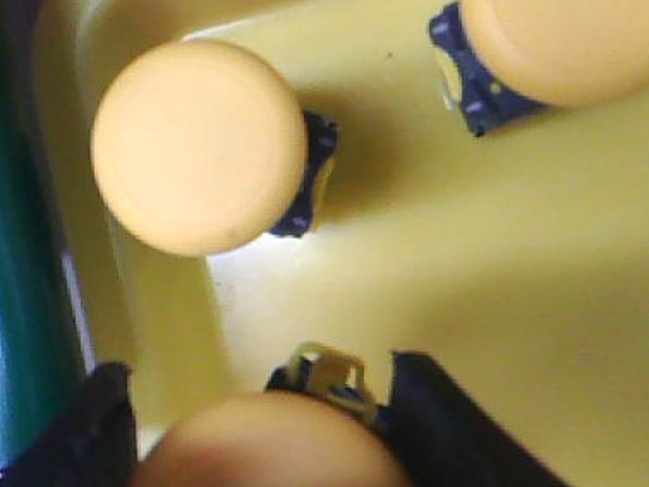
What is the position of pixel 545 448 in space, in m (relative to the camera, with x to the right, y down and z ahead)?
(0.055, 0.051, 0.221)

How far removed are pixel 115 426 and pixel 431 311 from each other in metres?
0.136

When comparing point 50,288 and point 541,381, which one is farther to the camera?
point 541,381

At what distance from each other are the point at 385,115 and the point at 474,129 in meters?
0.032

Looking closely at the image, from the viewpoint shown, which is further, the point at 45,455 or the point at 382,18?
the point at 382,18

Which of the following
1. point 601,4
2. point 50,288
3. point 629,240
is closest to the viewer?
point 601,4

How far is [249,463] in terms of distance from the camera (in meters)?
0.093

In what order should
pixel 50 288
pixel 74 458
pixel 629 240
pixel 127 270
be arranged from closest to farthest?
pixel 74 458, pixel 50 288, pixel 127 270, pixel 629 240

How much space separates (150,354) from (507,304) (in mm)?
90

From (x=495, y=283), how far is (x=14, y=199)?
12.1 centimetres

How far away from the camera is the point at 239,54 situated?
14.6cm

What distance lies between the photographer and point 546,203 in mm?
219

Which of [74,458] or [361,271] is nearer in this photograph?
[74,458]

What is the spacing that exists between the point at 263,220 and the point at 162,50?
3.5 centimetres

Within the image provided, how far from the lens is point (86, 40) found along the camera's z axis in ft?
0.647

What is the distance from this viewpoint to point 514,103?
0.592 feet

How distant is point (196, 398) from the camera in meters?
0.212

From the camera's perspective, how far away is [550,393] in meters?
0.220

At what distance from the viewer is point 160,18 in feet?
0.694

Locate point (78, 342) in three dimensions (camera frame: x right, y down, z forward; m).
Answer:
(-0.050, 0.020, 0.171)

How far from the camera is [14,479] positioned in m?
0.083

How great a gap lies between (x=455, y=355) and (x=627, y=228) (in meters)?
0.053

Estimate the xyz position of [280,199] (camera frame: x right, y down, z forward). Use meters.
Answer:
(-0.008, -0.008, 0.147)
